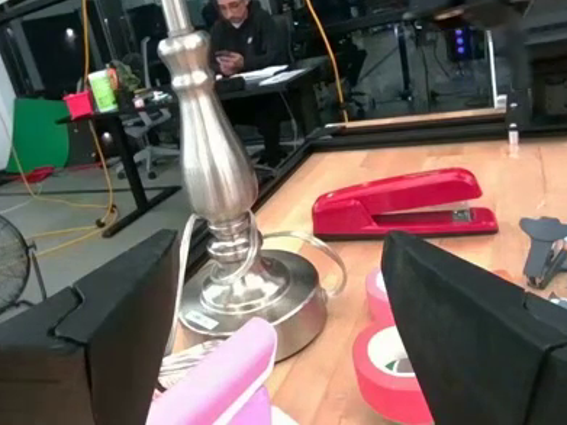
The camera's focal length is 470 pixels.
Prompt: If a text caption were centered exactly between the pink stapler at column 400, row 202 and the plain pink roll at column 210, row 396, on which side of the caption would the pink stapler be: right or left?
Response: right

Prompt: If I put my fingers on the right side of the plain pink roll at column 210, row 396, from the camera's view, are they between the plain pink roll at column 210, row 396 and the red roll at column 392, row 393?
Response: yes

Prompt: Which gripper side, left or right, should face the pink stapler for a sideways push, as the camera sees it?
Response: right

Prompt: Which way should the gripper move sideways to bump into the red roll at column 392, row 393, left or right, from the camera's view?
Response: right

